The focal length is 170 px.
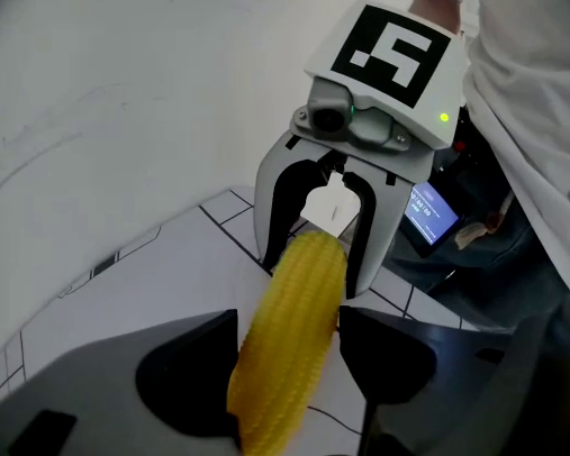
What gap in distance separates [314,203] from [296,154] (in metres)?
0.426

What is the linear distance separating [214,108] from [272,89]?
9.2 centimetres

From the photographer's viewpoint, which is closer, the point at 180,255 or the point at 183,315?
the point at 183,315

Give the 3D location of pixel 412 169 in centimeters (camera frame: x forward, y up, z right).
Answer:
(10.4, 4.4, 9.4)

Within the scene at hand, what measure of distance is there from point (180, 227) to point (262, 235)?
111 millimetres

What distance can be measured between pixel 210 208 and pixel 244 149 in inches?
3.66

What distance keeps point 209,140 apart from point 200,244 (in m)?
0.121

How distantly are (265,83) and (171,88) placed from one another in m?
0.121

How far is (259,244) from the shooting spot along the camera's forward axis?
140mm

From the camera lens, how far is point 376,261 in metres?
0.117

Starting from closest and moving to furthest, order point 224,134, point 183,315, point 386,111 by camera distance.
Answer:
point 386,111 < point 183,315 < point 224,134

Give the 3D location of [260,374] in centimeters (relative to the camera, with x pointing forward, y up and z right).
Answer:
(5.2, -5.6, -1.0)

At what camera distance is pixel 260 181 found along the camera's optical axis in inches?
5.33

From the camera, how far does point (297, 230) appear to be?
7.31 inches

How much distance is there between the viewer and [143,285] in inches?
4.93

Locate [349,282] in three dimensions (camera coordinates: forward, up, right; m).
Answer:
(0.124, -0.043, 0.050)

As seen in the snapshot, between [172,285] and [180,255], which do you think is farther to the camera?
[180,255]

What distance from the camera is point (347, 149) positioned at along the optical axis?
115 millimetres

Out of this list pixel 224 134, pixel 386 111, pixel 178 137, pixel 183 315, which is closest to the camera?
pixel 386 111

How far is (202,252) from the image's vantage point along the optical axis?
0.158m

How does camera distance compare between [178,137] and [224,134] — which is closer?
[178,137]

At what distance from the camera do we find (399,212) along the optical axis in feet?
0.361

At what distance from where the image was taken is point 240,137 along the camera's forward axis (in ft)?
0.673
